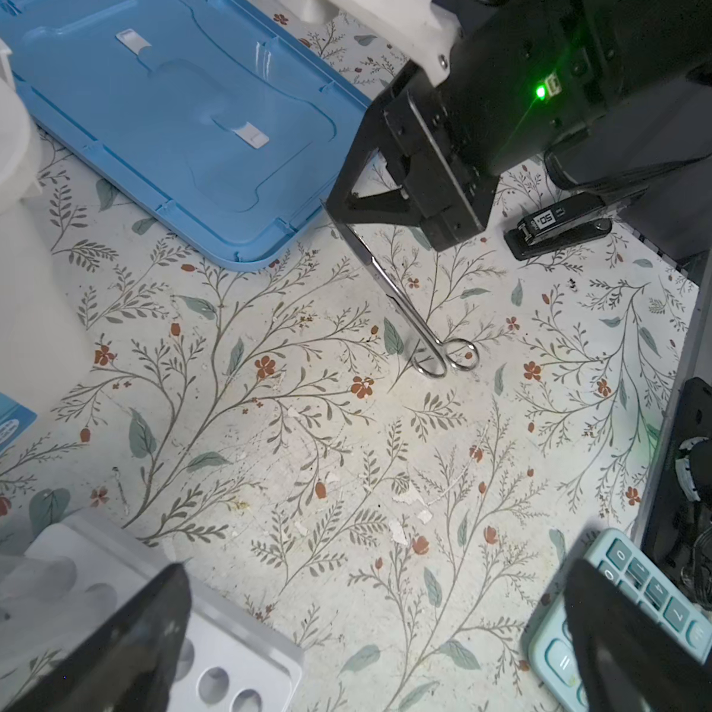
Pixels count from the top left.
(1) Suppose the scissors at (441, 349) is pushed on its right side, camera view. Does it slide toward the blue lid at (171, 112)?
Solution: yes
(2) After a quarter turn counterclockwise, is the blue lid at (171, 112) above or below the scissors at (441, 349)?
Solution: below
